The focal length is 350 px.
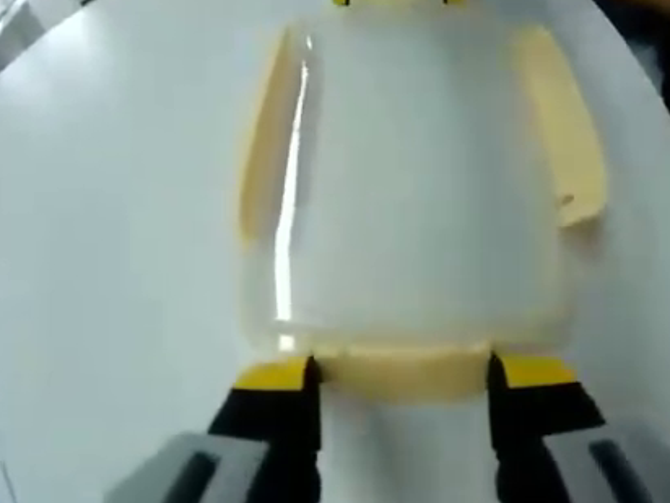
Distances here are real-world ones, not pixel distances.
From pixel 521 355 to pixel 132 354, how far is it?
0.178m

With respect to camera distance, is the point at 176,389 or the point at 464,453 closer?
the point at 464,453

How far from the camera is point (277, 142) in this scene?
6.20 inches

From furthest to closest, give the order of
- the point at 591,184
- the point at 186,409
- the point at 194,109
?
the point at 194,109
the point at 186,409
the point at 591,184

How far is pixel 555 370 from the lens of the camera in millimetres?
80

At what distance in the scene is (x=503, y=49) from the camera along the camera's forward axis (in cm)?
15.8

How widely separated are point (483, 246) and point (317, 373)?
81 mm

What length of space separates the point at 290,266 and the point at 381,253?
0.038 metres

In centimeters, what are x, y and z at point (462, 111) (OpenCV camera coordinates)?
(6.1, -6.8, 14.9)

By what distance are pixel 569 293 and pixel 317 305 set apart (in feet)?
0.341

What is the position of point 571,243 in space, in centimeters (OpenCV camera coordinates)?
(10.0, 0.0, 12.2)

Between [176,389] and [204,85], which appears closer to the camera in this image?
[176,389]

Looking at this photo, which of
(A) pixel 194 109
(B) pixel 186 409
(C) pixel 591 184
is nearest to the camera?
(C) pixel 591 184

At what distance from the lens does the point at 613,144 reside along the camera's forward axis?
0.129 m

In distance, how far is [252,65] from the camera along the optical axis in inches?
7.40

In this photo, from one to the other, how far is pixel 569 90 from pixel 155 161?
0.750 ft

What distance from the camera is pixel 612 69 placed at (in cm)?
14.1

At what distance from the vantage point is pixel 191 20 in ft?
0.744

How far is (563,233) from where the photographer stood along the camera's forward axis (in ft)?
0.405

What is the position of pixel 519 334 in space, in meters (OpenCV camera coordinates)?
(0.070, 0.035, 0.117)

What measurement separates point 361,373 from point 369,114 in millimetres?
118

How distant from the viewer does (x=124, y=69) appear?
0.742 feet

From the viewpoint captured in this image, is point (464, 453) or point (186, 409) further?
point (186, 409)
